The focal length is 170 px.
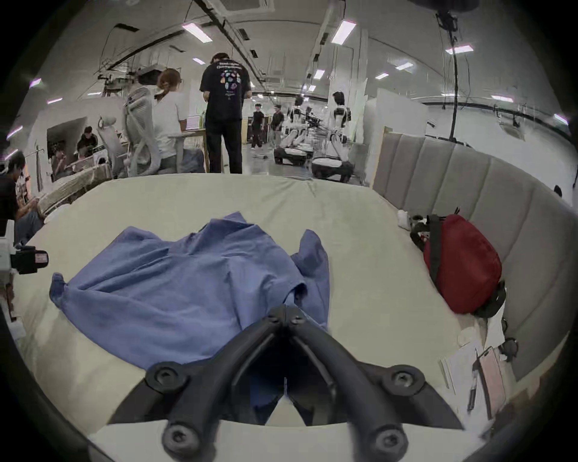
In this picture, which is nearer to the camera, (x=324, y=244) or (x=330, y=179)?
(x=324, y=244)

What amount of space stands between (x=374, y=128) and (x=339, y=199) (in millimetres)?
2559

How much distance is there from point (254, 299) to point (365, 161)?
3.153 metres

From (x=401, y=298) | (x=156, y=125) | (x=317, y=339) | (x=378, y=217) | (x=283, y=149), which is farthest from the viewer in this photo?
(x=283, y=149)

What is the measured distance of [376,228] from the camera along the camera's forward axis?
0.511 m

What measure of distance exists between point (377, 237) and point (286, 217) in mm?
277

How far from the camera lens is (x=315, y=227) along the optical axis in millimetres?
477

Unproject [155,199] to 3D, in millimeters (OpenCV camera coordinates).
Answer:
(-537, -126, 547)

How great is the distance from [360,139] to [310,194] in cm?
300.2

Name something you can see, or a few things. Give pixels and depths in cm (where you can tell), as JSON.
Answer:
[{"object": "blue short-sleeved shirt", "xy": [176, 293], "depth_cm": 23.5}, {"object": "phone", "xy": [485, 373]}, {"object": "red bag", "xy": [463, 266]}]

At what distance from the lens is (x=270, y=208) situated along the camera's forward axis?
55.0cm

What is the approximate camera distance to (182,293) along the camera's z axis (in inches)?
9.37

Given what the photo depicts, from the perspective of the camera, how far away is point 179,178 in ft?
2.567

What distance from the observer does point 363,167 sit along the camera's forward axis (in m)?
2.813

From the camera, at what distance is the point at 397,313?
0.815 ft

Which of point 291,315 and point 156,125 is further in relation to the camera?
point 156,125

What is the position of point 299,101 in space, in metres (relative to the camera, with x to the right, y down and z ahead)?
(0.208, -2.725, 2.936)

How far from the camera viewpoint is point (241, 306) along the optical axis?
0.223 metres
